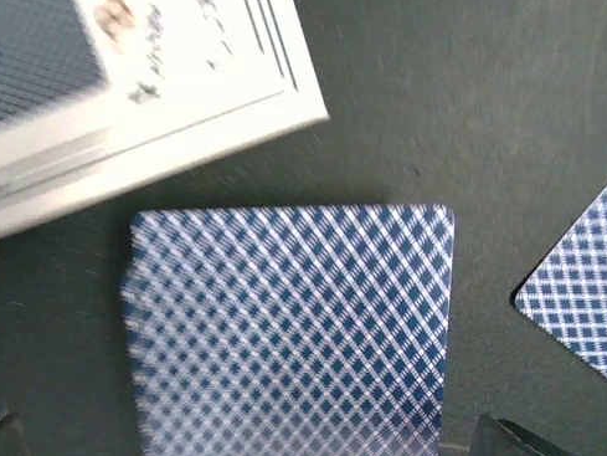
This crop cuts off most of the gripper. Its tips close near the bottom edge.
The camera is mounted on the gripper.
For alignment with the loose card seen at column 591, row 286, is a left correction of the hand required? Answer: no
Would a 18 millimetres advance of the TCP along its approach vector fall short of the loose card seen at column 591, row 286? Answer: yes
